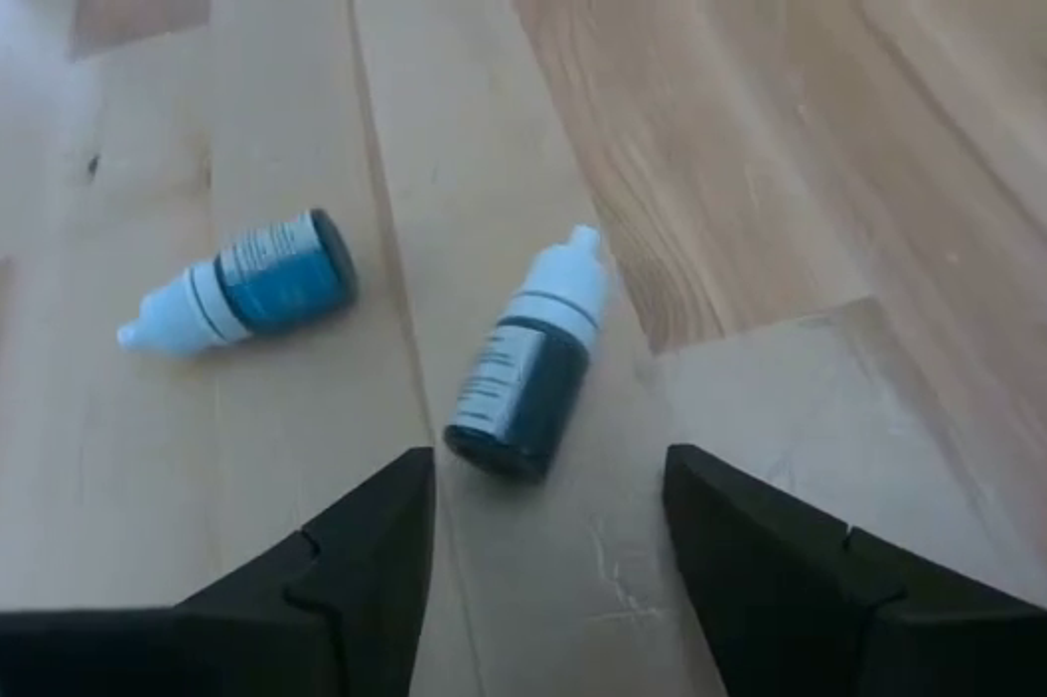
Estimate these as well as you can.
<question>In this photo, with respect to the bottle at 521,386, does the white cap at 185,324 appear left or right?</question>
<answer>left</answer>
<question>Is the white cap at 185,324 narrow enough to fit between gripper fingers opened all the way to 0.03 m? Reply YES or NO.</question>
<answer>YES</answer>
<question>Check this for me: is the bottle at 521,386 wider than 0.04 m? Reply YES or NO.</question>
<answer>NO</answer>
